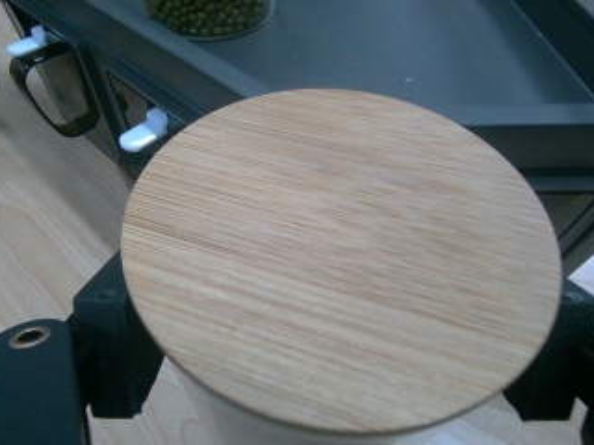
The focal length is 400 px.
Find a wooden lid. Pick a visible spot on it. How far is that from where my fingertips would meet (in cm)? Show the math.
Where the fingertips would meet: at (311, 253), depth ~ 11.2 cm
Wooden lid: at (340, 254), depth ~ 7.1 cm
Ahead = object depth - fingertip depth = 7.1 - 11.2 = -4.1 cm
Right of the fingertips ~ 0.2 cm
Down from the fingertips ~ -0.3 cm
Distance = sqrt(ahead**2 + right**2 + down**2) = sqrt((-4.1)**2 + 0.2**2 + (-0.3)**2) = 4.1 cm
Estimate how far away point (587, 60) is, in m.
0.165
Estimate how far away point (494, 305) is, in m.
0.066
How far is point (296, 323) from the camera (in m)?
0.063
